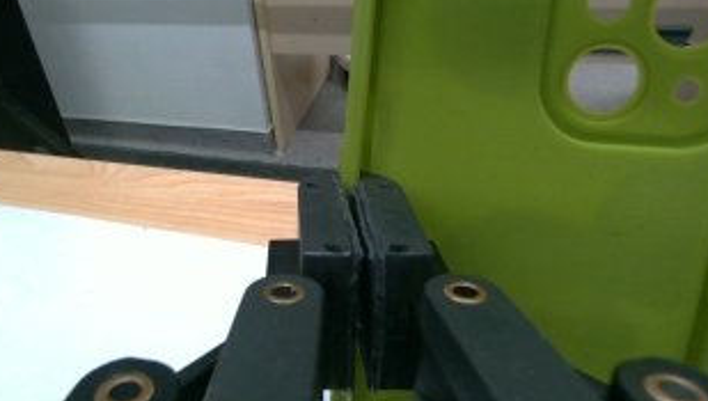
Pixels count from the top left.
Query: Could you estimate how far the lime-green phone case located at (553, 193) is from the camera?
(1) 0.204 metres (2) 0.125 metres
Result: (2)
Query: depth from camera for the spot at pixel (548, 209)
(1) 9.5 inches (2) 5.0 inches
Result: (2)
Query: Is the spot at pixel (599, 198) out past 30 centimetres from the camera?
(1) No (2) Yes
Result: (1)
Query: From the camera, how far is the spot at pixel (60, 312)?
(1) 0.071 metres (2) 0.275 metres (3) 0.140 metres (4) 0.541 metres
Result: (2)
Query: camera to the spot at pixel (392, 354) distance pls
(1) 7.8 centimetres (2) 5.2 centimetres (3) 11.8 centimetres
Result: (1)
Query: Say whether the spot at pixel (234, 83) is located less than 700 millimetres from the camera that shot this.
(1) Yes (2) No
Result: (2)
